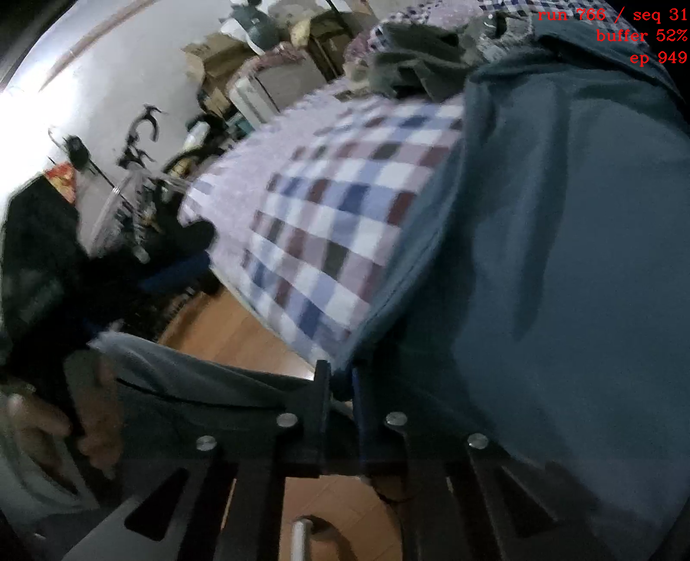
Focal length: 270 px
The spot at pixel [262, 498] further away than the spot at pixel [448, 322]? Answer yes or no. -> no
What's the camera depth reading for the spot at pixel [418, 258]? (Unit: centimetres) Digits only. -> 12.1
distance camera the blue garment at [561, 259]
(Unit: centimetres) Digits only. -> 8.8
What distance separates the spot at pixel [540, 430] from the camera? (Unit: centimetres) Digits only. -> 7.6
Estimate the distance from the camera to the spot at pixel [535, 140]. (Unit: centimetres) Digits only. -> 11.0
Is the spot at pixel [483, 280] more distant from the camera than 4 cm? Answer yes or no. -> yes
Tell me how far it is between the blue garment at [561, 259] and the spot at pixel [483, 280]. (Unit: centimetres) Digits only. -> 4.1
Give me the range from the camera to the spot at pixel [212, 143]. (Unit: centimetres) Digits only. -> 127.2
